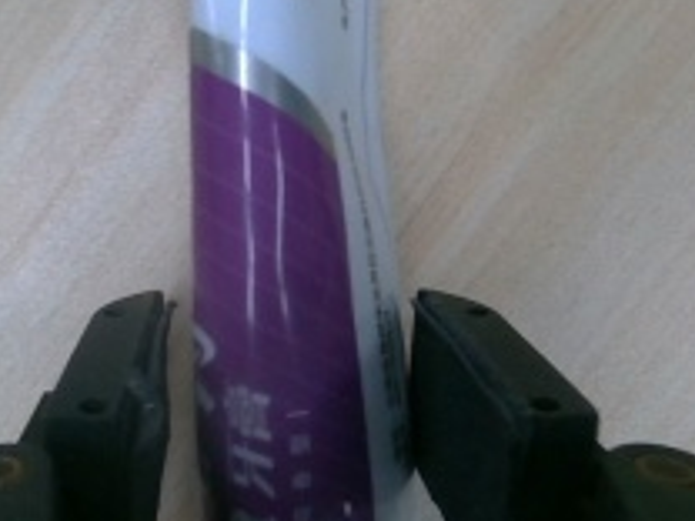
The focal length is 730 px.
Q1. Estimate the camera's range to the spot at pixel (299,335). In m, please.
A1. roughly 0.085 m

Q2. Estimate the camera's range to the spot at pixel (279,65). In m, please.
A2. roughly 0.078 m

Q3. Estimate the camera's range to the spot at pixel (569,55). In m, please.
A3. roughly 0.125 m

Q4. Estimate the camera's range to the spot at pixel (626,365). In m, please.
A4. roughly 0.126 m

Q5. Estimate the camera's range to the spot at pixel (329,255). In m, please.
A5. roughly 0.088 m

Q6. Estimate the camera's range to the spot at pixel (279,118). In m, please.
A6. roughly 0.080 m

